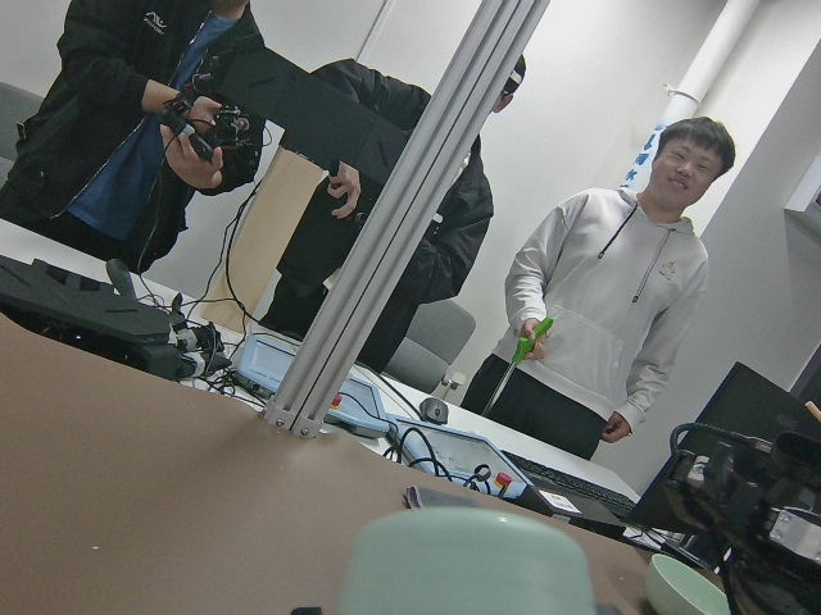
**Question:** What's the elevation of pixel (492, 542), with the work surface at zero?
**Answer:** 9.3 in

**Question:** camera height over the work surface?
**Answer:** 12.2 in

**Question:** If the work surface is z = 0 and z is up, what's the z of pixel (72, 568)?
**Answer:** 0.0 in

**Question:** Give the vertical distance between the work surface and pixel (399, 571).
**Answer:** 8.4 in

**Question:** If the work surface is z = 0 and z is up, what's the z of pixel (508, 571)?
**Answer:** 9.2 in

